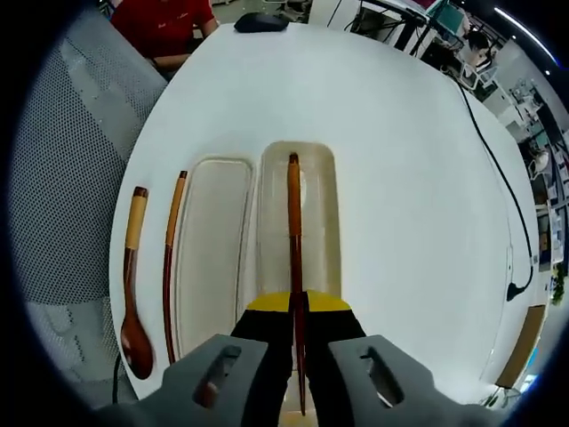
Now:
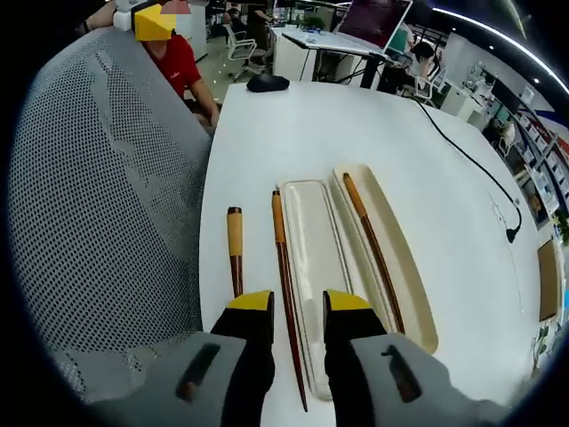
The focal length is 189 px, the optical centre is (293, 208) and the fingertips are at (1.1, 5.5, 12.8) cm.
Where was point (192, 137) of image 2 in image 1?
[144, 84]
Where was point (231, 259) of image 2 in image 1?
[126, 252]
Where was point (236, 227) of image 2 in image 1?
[136, 214]
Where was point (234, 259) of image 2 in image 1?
[128, 253]
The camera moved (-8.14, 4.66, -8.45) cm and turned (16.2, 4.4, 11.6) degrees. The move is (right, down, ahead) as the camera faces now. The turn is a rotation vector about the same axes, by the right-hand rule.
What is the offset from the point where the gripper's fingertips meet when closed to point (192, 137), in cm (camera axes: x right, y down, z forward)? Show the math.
In image 1: (144, 84)
Lens distortion: too large to triangulate
Depth by eye ≈ 23.8 cm
Right of the camera ≈ -15.1 cm
Down from the camera ≈ -10.6 cm
From the fingertips = (right, down, depth) - fingertips = (-15.1, -10.6, 23.8) - (1.1, 5.5, 12.8) = (-16.2, -16.1, 11.0) cm
Between the fingers? no
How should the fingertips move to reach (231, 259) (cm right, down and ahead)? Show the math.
In image 1: (126, 252)
Lens distortion: too large to triangulate
Depth by eye ≈ 16.7 cm
Right of the camera ≈ -5.9 cm
Down from the camera ≈ 4.8 cm
From the fingertips = (right, down, depth) - fingertips = (-5.9, 4.8, 16.7) - (1.1, 5.5, 12.8) = (-7.0, -0.7, 3.9) cm
Between the fingers? no
